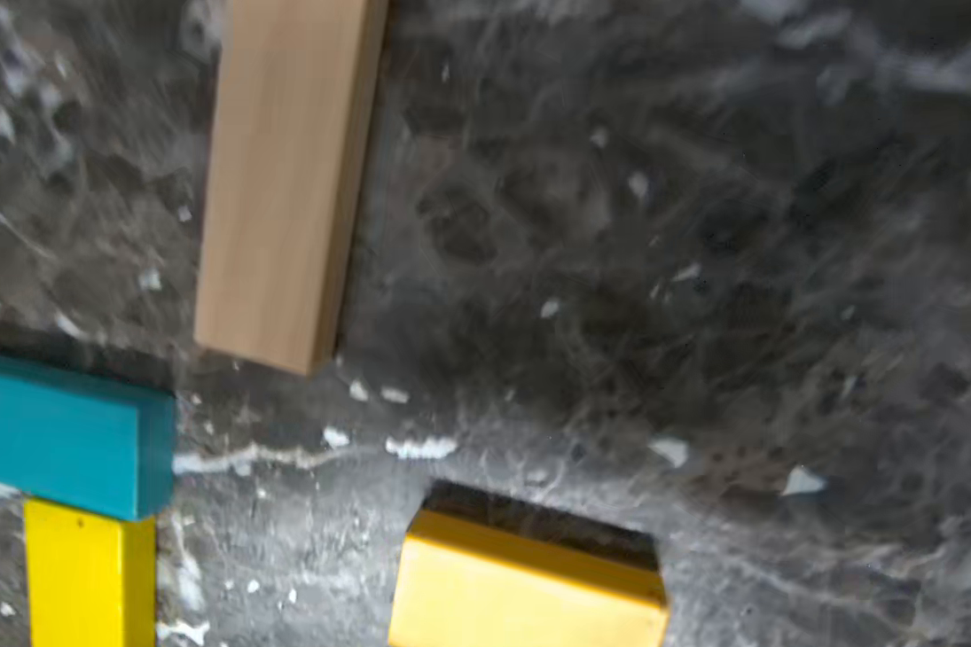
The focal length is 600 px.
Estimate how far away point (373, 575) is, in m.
0.159
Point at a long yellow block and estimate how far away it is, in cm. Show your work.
Pixel: (90, 554)
Endpoints: (32, 643), (153, 638)
Size in the image = √((153 − 32)² + (643 − 638)²) = 121 px
Real size ≈ 3.3 cm
Depth = focal length × real size / size in the image = 600 × 3.3 / 121 = 16.4 cm
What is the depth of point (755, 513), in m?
0.135
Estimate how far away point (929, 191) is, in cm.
11.5
